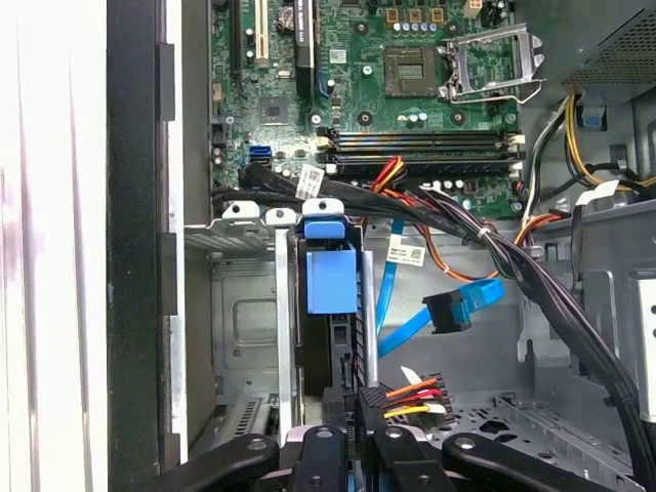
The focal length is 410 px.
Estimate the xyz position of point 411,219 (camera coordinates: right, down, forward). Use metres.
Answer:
(0.054, -0.019, 0.256)

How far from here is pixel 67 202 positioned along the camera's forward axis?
321mm

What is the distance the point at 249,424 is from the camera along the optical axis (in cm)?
24.9

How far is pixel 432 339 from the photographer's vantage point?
0.327 meters

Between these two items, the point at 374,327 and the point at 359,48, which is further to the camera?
the point at 359,48

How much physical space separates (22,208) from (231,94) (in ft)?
0.620

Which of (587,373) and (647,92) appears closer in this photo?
(587,373)

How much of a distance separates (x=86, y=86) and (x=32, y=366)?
0.742 ft

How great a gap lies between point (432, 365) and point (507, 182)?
15.8 cm

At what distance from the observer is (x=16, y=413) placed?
31.0 cm

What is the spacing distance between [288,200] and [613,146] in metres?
0.286

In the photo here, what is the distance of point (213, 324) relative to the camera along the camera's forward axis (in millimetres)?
314

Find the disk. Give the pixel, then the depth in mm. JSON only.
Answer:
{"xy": [330, 280], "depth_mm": 170}

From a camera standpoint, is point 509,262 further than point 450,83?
No

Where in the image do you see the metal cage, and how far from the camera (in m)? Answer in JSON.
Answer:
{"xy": [241, 309], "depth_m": 0.317}

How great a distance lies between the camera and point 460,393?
325 mm

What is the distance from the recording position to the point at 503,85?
0.307 meters

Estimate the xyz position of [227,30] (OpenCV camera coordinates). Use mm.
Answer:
(-77, -173, 317)

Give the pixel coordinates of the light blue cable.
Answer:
[385,288]

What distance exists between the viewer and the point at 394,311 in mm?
327
